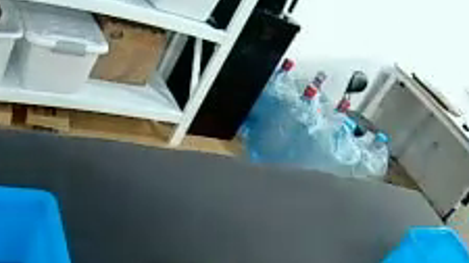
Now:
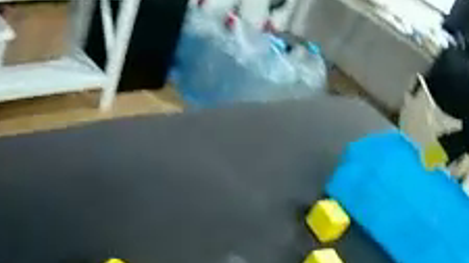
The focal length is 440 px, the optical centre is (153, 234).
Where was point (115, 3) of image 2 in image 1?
[208, 45]
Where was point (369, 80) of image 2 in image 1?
[426, 180]
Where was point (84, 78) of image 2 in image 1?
[161, 109]
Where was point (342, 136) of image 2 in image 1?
[403, 221]
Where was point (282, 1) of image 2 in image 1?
[361, 84]
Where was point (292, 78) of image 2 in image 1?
[356, 160]
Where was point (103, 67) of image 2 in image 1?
[181, 104]
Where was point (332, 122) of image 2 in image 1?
[396, 206]
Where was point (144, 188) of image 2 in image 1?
[230, 222]
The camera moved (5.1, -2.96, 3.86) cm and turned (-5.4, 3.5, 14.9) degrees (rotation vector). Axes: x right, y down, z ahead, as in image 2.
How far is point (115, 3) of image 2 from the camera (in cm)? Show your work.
Match in image 1: (208, 45)
Lens distortion: too large to triangulate
Estimated depth ≈ 162.8 cm
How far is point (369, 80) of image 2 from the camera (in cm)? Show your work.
Match in image 1: (426, 180)
Lens distortion: too large to triangulate
Estimated depth ≈ 269.6 cm
